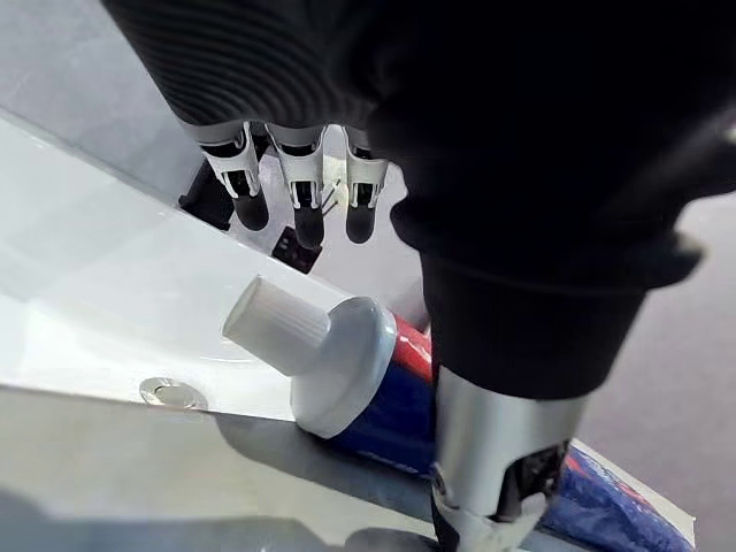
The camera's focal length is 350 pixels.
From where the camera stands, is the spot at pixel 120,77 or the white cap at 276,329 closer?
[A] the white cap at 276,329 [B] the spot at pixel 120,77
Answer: A
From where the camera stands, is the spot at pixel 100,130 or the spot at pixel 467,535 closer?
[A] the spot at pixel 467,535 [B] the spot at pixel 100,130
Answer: A
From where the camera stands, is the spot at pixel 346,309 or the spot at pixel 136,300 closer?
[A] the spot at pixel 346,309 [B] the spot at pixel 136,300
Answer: A
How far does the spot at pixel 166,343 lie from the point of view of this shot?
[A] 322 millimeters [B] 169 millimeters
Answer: A
